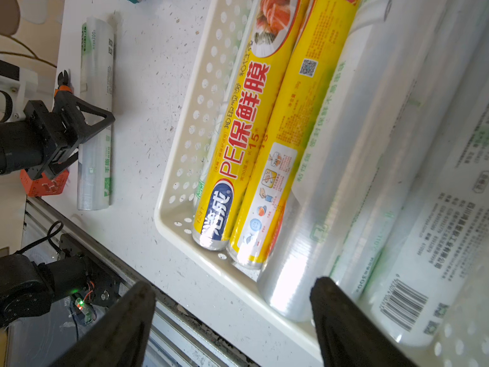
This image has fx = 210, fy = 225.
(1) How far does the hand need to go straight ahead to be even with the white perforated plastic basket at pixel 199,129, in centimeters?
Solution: The white perforated plastic basket at pixel 199,129 is 16.3 centimeters ahead.
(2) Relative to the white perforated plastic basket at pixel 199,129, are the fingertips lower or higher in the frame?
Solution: In the frame, the fingertips appear lower than the white perforated plastic basket at pixel 199,129.
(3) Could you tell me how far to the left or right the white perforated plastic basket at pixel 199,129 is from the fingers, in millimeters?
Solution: Around 31 millimeters left.
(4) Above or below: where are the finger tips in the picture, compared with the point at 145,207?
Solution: The finger tips appear below the point at 145,207 in the picture.
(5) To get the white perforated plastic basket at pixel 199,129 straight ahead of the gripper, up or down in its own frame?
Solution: In the gripper frame, pointing straight at the white perforated plastic basket at pixel 199,129 requires the gripper to move up.
